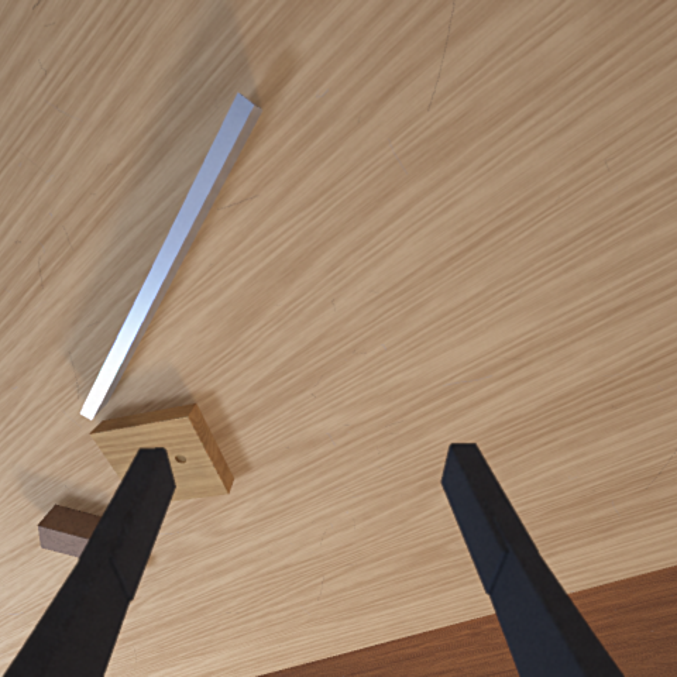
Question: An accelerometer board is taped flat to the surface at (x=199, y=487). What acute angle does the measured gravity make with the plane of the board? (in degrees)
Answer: 90

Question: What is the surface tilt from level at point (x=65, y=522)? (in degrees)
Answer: 90

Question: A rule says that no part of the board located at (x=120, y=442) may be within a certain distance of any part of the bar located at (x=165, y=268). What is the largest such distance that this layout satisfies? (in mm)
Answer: 17

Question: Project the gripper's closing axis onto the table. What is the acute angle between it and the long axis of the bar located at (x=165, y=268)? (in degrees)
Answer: 55

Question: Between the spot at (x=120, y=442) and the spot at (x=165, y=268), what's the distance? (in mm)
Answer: 180

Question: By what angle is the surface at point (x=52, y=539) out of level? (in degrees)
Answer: 0

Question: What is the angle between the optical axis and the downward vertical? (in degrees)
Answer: 26

